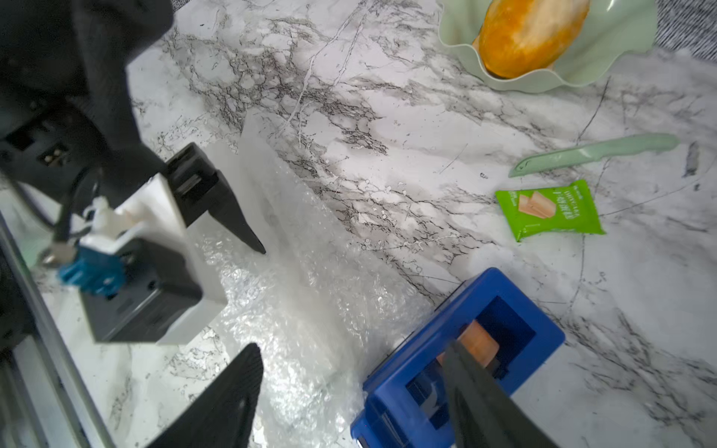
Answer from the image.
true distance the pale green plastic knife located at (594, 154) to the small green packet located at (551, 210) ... 10 cm.
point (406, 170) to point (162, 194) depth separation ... 17 cm.
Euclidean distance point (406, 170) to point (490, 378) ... 25 cm.
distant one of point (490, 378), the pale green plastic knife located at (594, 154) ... The pale green plastic knife located at (594, 154).
